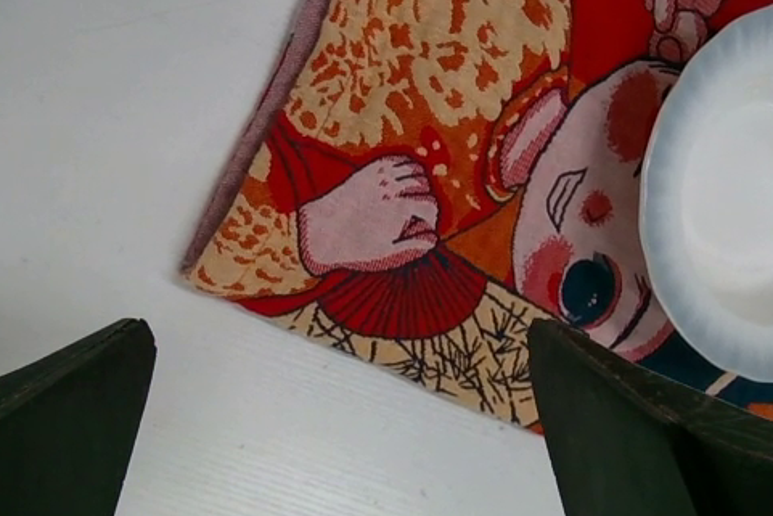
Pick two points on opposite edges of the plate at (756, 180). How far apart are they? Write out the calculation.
Actual size ≈ 19.6 cm
Opposite edges: (756, 12), (756, 380)
Size in pixels = 380 − 12 = 368 px
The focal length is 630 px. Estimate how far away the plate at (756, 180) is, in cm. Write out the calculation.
Distance from the camera = focal length × actual size ÷ size in pixels = 630 × 19.6 ÷ 368 = 33.6 cm
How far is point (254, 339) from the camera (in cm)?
30.9
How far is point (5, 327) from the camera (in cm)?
27.7
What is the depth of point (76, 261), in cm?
28.2
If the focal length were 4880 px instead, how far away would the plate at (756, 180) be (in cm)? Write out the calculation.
Distance from the camera = focal length × actual size ÷ size in pixels = 4880 × 19.6 ÷ 368 = 259.9 cm
